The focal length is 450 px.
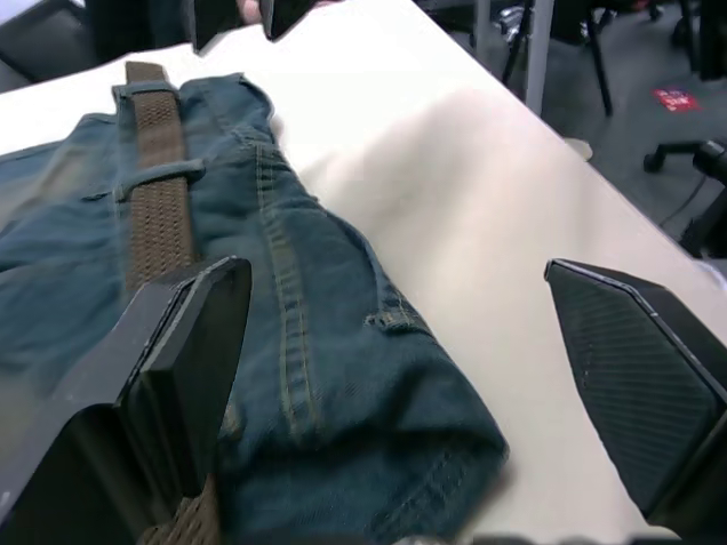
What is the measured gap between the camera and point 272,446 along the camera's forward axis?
148mm

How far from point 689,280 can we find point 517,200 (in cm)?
9.8

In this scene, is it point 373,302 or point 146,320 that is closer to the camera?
point 146,320

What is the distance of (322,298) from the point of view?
0.20 meters

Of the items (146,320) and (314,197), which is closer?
(146,320)

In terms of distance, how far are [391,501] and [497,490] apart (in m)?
0.03

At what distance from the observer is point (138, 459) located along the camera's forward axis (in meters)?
0.06

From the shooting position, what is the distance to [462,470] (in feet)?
0.47

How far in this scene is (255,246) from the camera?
9.28 inches

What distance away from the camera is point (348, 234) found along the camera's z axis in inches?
9.41

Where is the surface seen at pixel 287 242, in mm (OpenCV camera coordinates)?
(-39, -15, 233)

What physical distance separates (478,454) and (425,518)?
0.03 m

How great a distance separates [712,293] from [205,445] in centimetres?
20.8

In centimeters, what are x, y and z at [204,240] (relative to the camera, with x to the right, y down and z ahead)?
(-8.7, -1.7, 24.5)

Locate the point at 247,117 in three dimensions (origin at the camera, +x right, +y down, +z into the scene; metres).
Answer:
(-0.090, -0.121, 0.349)

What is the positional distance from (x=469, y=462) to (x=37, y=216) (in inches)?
12.04

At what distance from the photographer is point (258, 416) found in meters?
0.15

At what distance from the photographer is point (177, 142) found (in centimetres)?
31.6

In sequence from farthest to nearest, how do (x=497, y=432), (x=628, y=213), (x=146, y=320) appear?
(x=628, y=213)
(x=497, y=432)
(x=146, y=320)

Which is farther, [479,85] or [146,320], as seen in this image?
[479,85]

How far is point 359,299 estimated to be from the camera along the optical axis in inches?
7.90

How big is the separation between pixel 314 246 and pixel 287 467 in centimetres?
11.3

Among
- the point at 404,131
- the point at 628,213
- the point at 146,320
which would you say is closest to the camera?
the point at 146,320
